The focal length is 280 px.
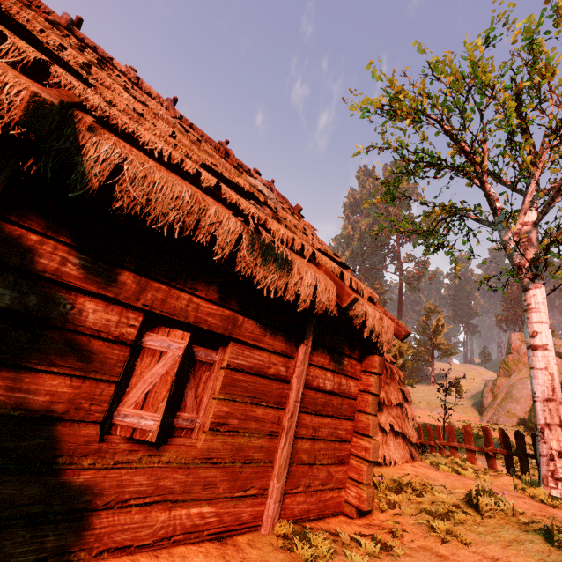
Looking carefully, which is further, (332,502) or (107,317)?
(332,502)

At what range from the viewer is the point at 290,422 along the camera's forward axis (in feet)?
13.5

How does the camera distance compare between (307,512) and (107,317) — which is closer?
(107,317)

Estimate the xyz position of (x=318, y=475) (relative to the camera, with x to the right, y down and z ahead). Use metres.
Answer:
(0.60, 3.12, 4.53)

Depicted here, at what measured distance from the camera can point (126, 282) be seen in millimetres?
2880

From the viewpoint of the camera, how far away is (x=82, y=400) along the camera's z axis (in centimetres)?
257

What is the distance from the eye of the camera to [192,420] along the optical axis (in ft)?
11.0

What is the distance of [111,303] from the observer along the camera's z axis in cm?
281

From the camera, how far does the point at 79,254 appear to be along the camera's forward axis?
264 centimetres

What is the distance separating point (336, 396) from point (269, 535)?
2.19 meters

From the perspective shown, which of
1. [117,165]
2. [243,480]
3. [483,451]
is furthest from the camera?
[483,451]

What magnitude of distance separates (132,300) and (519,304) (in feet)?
272

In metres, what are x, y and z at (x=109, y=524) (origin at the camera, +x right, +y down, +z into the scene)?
(-1.59, 2.26, 2.62)

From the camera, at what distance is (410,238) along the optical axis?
71319 mm

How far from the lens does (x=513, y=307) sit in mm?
63019

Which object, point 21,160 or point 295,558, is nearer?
point 21,160

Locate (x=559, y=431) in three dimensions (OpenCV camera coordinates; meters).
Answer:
(7.21, 3.88, 7.30)

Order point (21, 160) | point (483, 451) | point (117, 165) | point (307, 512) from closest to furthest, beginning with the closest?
point (21, 160)
point (117, 165)
point (307, 512)
point (483, 451)

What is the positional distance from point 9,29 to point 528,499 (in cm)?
1038

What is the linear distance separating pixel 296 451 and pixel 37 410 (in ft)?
10.9

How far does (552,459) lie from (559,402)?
1.46 meters

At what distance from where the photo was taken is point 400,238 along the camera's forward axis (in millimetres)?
72694

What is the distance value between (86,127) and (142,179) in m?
0.56
